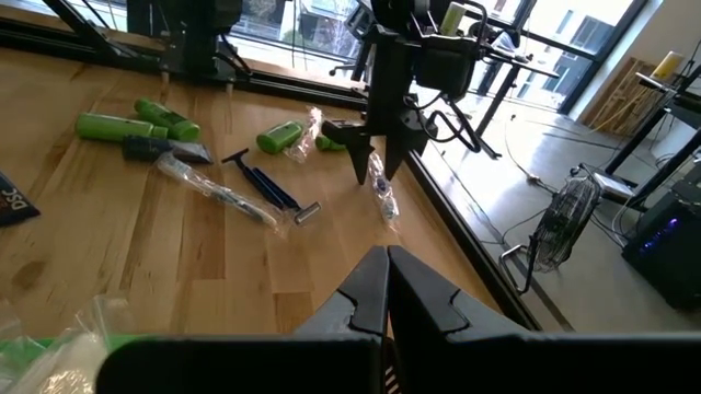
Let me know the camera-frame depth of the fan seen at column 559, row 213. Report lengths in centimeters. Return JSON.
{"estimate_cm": 175}

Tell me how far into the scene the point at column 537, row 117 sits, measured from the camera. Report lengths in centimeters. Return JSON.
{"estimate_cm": 466}

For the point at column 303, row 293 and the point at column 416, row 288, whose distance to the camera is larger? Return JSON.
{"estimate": "point at column 303, row 293"}

